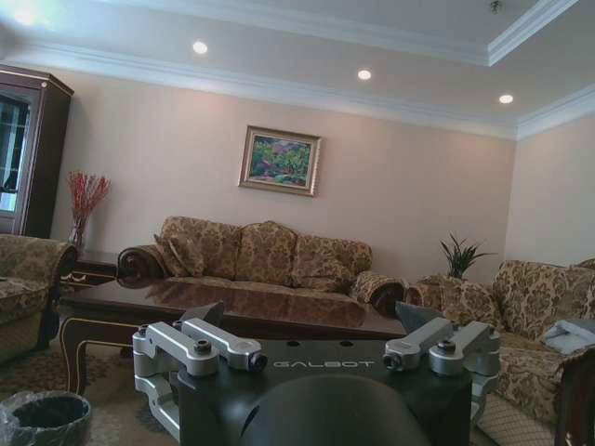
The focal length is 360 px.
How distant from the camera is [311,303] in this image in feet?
7.490

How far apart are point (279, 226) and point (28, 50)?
10.121 feet

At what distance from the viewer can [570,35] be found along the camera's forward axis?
8.147ft

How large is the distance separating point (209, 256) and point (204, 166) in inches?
38.88

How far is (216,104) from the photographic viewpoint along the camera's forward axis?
3782 mm

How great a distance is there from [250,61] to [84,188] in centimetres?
199.8

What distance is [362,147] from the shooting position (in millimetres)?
3893

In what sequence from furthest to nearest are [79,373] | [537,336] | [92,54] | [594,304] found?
[92,54] > [537,336] > [594,304] > [79,373]

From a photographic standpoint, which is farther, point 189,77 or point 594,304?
point 189,77

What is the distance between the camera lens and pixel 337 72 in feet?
11.449

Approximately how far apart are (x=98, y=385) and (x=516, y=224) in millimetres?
4043

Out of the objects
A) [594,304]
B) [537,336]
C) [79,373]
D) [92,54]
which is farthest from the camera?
[92,54]

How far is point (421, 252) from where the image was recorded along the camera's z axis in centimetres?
390.0

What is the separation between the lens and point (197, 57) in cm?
353.1

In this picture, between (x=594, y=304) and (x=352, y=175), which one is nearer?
(x=594, y=304)

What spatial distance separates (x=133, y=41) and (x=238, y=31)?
1.126 m

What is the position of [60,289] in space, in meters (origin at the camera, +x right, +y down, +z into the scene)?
(-1.514, 0.421, 2.349)

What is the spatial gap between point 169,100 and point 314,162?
5.336 feet

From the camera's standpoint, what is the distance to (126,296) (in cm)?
176.2

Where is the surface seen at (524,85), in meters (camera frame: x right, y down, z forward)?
(2.071, -1.254, 3.223)

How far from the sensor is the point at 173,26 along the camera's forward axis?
3032 millimetres

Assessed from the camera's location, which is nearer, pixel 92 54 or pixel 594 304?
pixel 594 304

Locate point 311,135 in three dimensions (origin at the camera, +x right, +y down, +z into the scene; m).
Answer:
(0.196, -0.944, 3.822)
